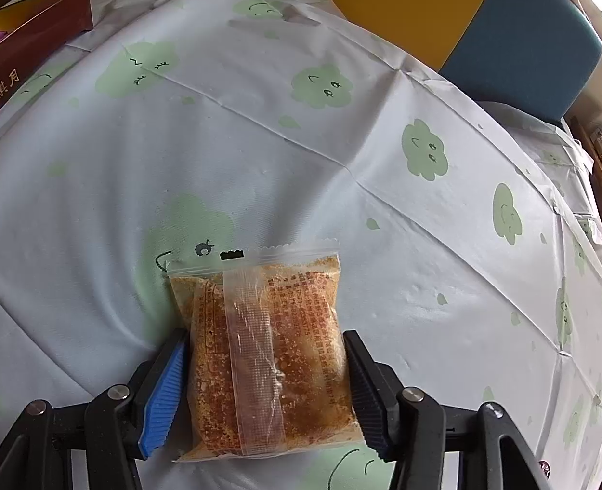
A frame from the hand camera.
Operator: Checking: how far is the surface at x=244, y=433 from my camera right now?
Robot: 8 cm
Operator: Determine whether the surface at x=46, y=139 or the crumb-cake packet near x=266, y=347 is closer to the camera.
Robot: The crumb-cake packet near x=266, y=347
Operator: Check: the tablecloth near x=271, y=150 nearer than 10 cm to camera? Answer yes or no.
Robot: No
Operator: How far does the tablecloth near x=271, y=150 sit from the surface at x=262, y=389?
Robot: 12 cm
